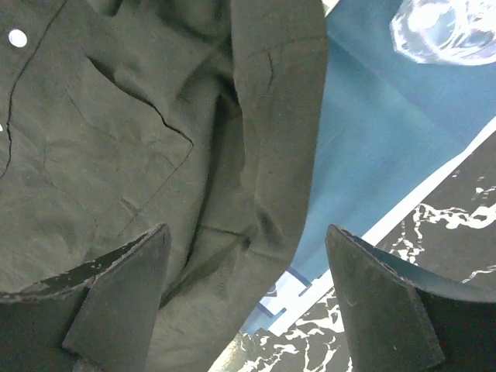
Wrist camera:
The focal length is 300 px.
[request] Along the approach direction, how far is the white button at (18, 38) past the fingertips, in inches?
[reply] 6 in
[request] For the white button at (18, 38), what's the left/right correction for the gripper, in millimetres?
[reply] Left 177 mm
